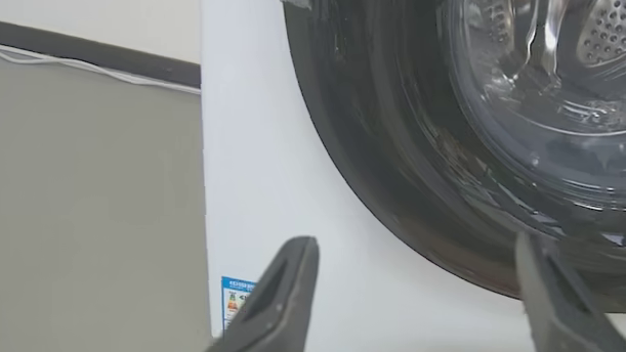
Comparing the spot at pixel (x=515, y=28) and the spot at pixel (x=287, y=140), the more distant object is the spot at pixel (x=287, y=140).
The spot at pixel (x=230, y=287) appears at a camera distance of 54 centimeters.
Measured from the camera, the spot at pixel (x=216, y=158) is 43 centimeters away.
